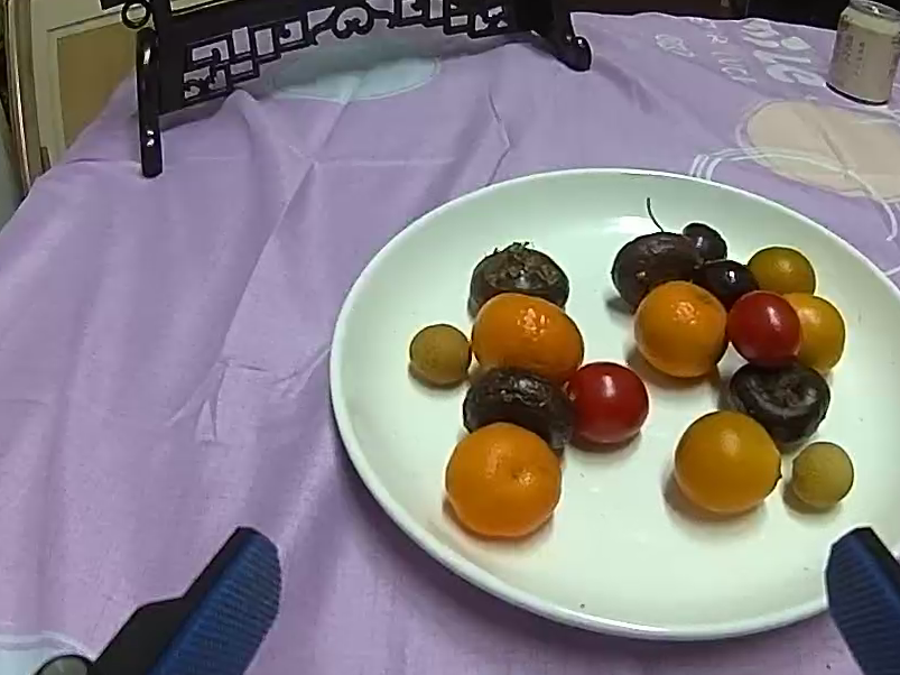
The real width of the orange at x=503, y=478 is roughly 0.037 meters.
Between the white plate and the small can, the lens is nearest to the white plate.
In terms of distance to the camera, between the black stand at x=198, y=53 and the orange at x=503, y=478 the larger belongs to the black stand.
